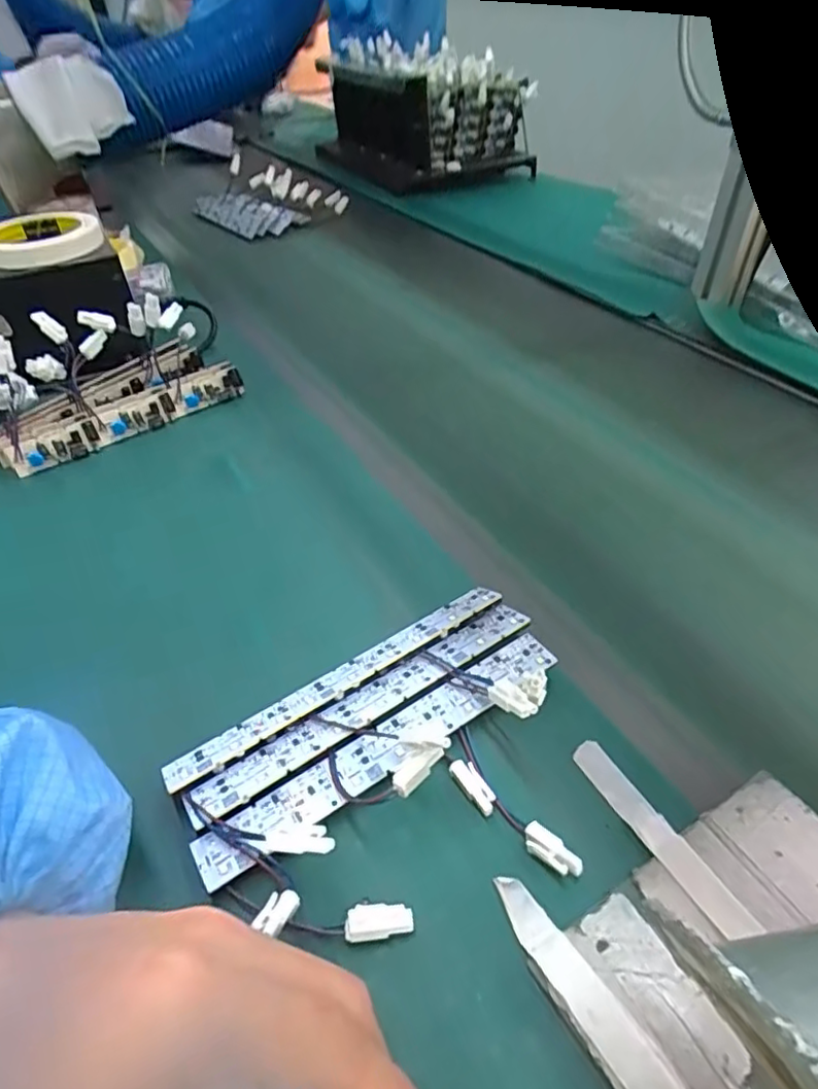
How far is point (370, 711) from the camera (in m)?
0.306
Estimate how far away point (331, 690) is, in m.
0.313
